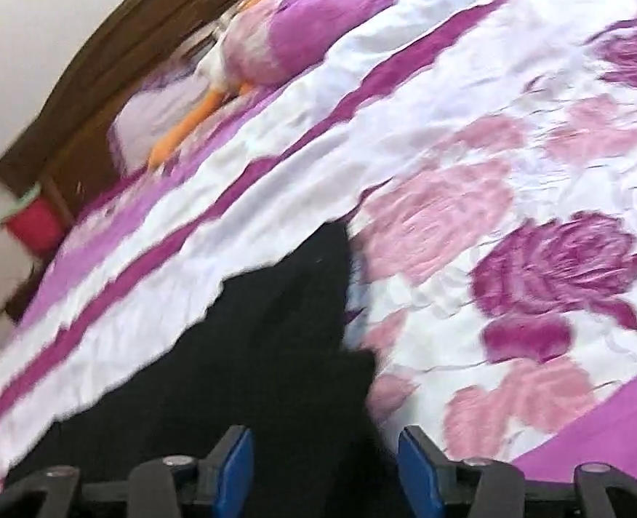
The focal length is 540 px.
1. Kindly provide the distance between the spot at (533, 134) and the spot at (298, 170). Measure in cm. Digits only.
26.1
2. Taking 90 cm as the threshold, is the spot at (182, 48) beyond it from the camera? Yes or no?
yes
3. Where along the depth axis is the spot at (599, 69), counting from the camera in cm? Digits only.
36.1
4. depth of the spot at (78, 57)
Measure in cm. Digits only.
198.9
